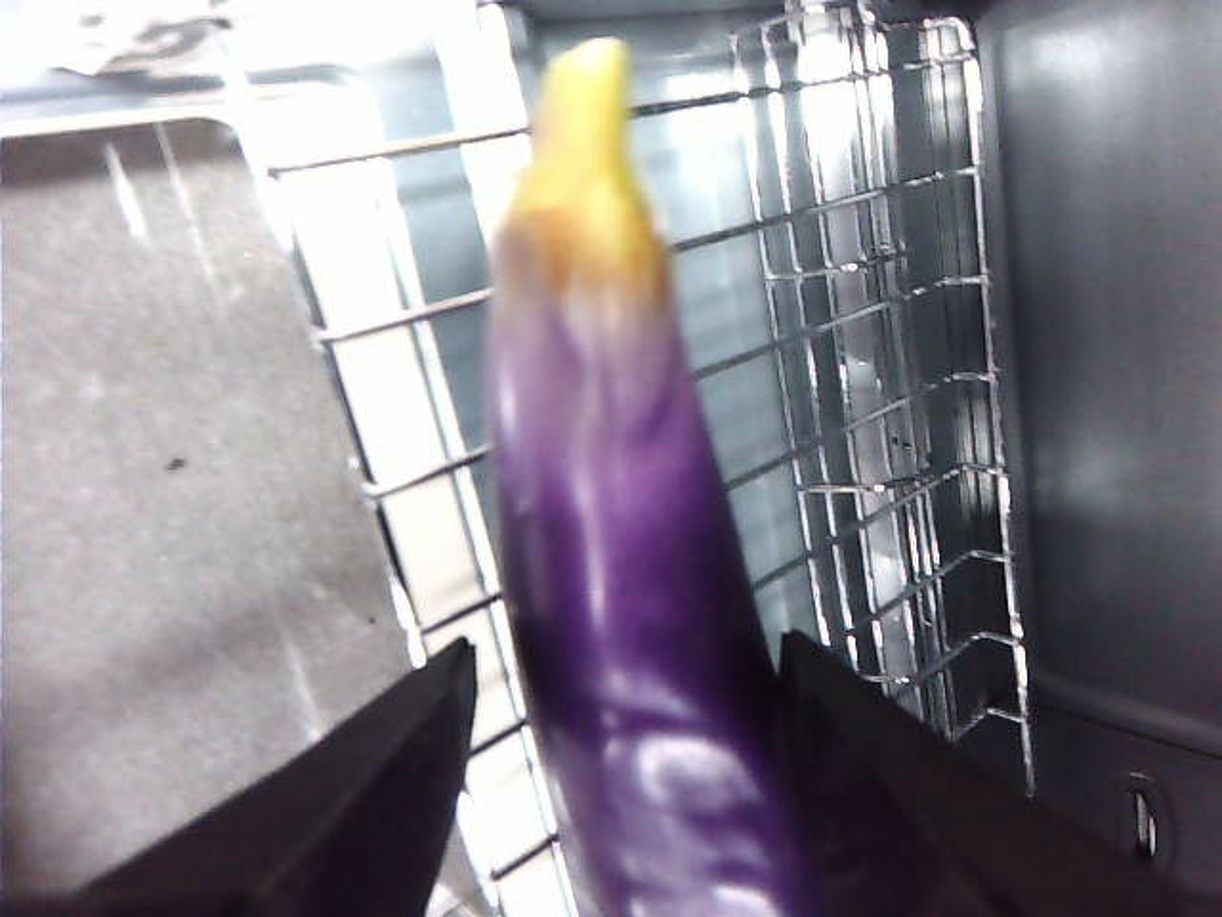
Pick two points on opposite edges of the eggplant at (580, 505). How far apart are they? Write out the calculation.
Actual size ~ 3.2 cm
Opposite edges: (500, 523), (720, 474)
Apparent size = sqrt((720 - 500)**2 + (523 - 474)**2) = 225 px
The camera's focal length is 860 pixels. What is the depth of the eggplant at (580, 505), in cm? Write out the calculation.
Distance = focal length * actual size / apparent size = 860 * 3.2 / 225 = 12.2 cm
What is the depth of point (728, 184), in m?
0.260
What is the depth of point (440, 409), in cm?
21.2
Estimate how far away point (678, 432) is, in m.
0.116
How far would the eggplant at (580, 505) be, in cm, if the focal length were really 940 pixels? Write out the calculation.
Distance = focal length * actual size / apparent size = 940 * 3.2 / 225 = 13.4 cm
